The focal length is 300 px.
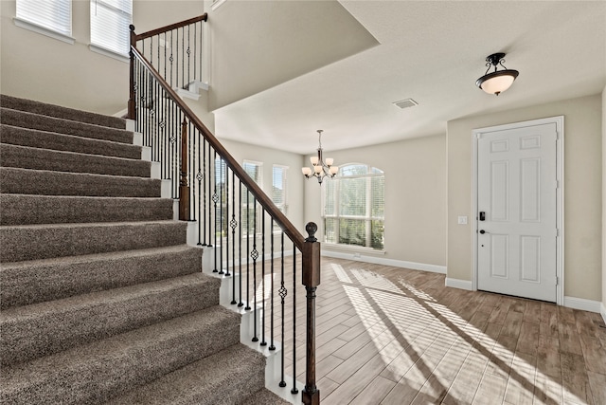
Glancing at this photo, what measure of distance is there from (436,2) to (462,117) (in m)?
3.02

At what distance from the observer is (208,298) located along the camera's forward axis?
206 cm

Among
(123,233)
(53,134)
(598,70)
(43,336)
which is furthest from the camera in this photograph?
(598,70)

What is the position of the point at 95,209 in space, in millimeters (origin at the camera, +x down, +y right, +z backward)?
(50, -1558, -2215)

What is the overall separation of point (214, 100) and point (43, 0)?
245cm

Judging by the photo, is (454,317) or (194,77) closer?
(454,317)

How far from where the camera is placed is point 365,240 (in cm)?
698

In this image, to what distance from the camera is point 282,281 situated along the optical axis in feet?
6.24

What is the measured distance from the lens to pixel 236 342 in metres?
1.93

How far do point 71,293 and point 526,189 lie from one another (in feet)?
17.0

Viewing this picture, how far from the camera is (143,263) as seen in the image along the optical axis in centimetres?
196

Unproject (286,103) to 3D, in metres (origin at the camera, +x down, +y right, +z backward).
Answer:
(-1.39, -0.23, -4.17)

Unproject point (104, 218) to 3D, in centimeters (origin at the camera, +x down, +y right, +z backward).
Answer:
(12, -153, -228)

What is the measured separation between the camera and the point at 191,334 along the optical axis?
1.69m

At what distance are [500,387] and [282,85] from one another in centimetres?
359

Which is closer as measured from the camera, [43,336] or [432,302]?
[43,336]

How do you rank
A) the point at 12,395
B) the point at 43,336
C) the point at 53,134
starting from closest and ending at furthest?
the point at 12,395 → the point at 43,336 → the point at 53,134

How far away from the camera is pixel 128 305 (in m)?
1.67

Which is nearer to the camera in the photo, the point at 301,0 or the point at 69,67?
the point at 301,0

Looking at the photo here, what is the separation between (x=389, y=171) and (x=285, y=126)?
104 inches

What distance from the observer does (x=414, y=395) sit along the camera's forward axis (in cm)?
209

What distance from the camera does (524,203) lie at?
4.21 meters

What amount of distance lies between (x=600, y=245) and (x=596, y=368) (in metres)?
2.03
